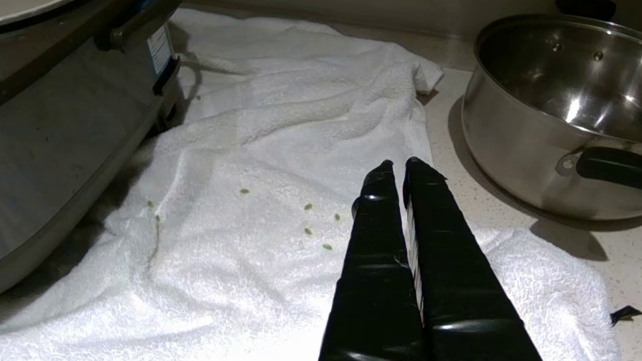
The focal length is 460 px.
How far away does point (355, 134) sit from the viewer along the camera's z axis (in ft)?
1.66

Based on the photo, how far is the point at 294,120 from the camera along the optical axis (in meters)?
0.51

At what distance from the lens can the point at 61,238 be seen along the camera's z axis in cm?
35.5

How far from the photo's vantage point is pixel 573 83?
52.2cm

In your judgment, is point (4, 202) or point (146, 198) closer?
point (4, 202)

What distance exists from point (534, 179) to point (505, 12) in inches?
12.30

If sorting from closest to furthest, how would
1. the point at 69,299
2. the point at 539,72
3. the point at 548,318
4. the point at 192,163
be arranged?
the point at 548,318
the point at 69,299
the point at 192,163
the point at 539,72

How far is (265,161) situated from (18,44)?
0.22 metres

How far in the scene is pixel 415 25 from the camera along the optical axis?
2.135 ft

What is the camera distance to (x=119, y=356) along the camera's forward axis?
1.034ft

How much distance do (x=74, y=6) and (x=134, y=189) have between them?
15.8cm

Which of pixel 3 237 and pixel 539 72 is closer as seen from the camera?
pixel 3 237

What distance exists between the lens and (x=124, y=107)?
0.40m

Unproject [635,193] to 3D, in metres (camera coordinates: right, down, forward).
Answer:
(0.277, 0.011, 0.370)

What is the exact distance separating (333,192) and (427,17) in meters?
0.34

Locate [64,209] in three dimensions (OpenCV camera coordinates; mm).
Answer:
(-181, 21, 341)

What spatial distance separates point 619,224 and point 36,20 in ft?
1.72

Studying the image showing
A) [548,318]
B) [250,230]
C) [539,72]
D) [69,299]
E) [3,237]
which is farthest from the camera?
[539,72]

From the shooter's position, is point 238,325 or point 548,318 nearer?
point 548,318

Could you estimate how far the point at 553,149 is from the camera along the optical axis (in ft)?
1.23

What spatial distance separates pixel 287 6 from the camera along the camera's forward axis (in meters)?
0.68

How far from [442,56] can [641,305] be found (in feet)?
1.33

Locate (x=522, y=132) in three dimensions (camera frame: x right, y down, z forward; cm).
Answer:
(17.9, -4.3, 38.8)
